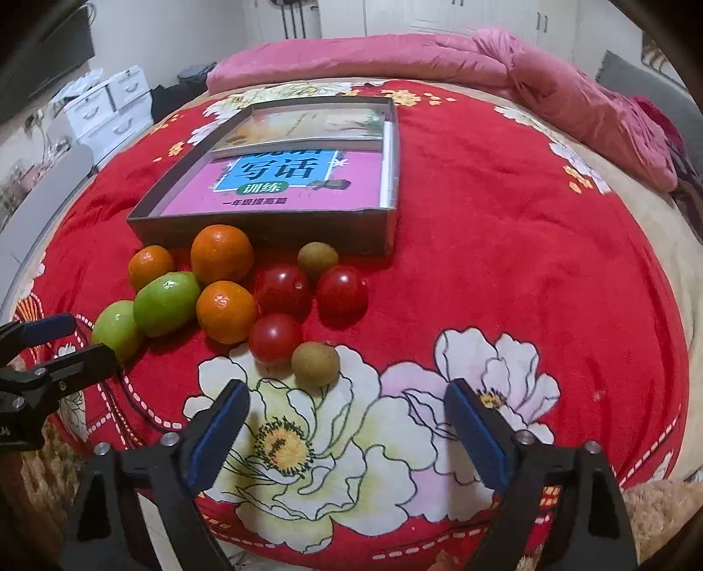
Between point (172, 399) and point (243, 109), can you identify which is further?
point (243, 109)

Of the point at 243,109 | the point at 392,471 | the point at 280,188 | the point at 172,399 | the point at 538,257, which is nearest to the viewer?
the point at 392,471

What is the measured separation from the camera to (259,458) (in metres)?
0.117

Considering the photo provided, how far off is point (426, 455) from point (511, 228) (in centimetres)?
17.7

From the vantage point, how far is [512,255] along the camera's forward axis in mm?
163

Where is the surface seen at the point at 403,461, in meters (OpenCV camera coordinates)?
(0.025, 0.071, 0.108)

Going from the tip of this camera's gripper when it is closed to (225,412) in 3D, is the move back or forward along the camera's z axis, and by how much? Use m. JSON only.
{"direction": "back", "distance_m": 0.046}

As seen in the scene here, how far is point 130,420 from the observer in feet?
0.410

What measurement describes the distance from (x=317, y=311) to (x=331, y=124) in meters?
0.266

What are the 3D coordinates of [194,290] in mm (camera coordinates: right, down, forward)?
(-96, -10, 148)

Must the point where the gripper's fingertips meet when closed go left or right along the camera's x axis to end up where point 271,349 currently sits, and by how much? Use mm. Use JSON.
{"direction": "left", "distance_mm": 40}

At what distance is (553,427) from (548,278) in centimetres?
10.0

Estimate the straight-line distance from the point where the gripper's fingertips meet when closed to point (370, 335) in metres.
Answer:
0.028

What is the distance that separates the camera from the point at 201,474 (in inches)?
2.27

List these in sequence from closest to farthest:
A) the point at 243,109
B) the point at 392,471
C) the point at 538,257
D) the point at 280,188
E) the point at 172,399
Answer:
the point at 392,471 → the point at 172,399 → the point at 538,257 → the point at 280,188 → the point at 243,109

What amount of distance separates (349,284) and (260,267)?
0.223 ft

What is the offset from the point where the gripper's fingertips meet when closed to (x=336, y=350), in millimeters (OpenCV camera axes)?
(-7, -14, 13)

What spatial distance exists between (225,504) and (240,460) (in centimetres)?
3.3

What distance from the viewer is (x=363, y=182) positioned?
0.715 ft

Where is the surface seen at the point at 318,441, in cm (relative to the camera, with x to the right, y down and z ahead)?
(-1.5, 6.4, 11.8)

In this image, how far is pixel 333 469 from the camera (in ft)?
0.365

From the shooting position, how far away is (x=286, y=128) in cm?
28.1

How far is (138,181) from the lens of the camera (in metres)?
0.270

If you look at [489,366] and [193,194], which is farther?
[193,194]

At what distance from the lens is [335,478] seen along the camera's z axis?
110mm

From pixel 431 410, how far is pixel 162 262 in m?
0.196
